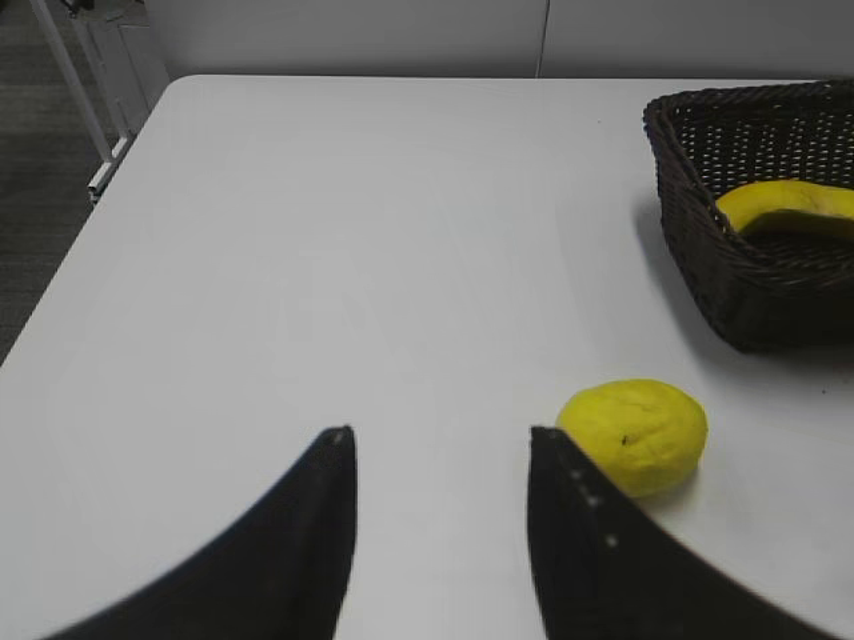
Question: What's the remaining forward stroke to the lemon in mm? Leave out the unit.
Answer: 210

Question: Straight-line distance, gripper fingertips to the basket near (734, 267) in mm? Leave out the unit.
Answer: 330

Question: Should the end effector go left or right so it's aligned with the lemon?
Answer: right

